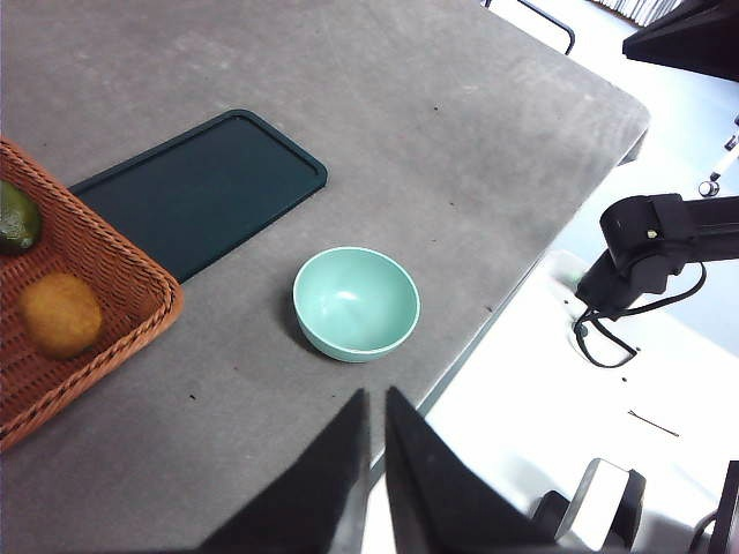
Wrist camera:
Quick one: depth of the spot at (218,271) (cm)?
53.3 cm
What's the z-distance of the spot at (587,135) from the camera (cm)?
83.9 cm
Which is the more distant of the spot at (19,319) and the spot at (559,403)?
the spot at (559,403)
